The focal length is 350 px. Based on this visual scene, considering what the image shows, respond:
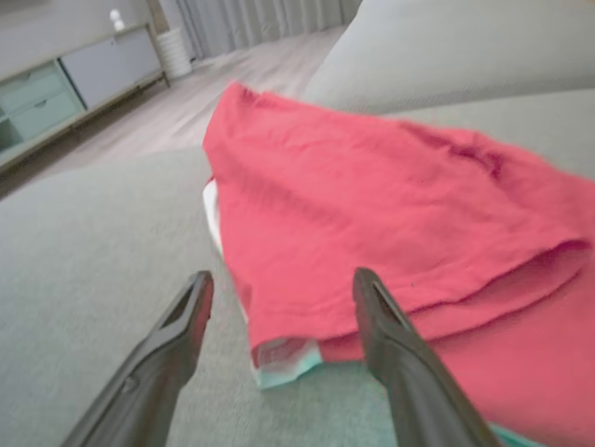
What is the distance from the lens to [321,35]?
308.0 cm

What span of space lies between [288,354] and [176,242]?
13.7cm

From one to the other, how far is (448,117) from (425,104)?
0.198 meters

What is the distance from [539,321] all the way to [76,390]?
0.719 ft

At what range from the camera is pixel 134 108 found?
264.9 cm

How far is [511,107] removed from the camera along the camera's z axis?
0.313 metres

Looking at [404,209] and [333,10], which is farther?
[333,10]

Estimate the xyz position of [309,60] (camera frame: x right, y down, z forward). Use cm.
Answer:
(7.6, -110.2, 243.8)

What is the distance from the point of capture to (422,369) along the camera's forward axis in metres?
0.071

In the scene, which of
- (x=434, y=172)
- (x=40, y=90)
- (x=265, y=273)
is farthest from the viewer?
(x=40, y=90)

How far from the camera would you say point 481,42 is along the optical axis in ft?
1.767

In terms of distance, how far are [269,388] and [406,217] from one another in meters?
0.104

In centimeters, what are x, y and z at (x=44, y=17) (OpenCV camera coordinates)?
(-168.4, -137.8, 224.5)

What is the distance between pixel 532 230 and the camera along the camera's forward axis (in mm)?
155

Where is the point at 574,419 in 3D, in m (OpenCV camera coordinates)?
(0.088, 0.062, 0.106)

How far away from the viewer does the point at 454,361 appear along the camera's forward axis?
0.129 meters

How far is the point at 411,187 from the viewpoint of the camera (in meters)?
0.188

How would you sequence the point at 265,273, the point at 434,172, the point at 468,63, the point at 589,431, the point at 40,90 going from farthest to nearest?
1. the point at 40,90
2. the point at 468,63
3. the point at 434,172
4. the point at 265,273
5. the point at 589,431

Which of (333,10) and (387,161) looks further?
(333,10)

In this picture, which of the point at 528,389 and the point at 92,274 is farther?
the point at 92,274

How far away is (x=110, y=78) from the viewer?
2351 millimetres

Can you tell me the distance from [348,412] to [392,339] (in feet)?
0.227

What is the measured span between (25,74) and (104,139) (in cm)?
50.5
